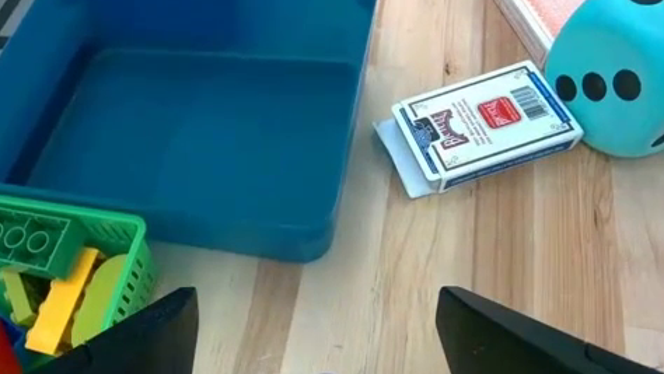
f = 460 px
If the photo were mistakenly rotated 180 degrees and then flipped left-to-right, which side of centre would the cyan dotted die at column 660, row 58 be on, left or right?

right

A vertical line starts at the photo's centre and slides sideways. To reach a side edge without ever crossing the cyan dotted die at column 660, row 58, which way should it slide, left or right?

left

